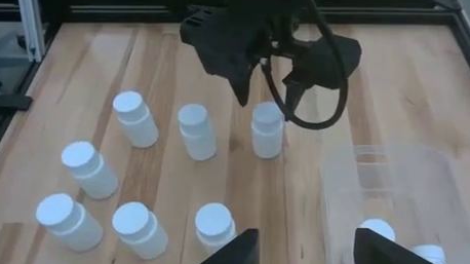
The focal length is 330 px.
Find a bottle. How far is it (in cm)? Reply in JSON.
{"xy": [64, 217], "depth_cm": 32.8}
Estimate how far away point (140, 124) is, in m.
0.426
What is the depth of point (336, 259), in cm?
38.4
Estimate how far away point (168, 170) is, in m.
0.443
